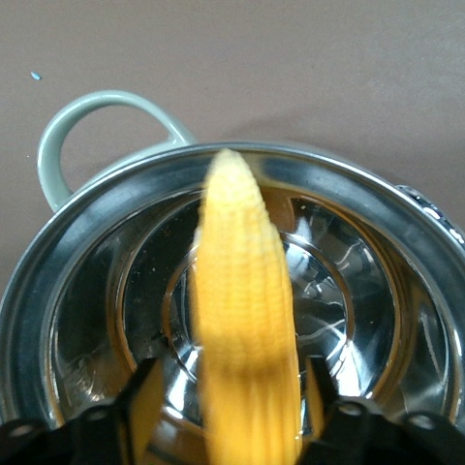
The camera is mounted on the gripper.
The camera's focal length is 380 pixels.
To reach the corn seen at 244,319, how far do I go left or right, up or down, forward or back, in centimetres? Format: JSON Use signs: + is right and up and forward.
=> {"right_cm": 0.4, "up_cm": 2.1, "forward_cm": 0.6}
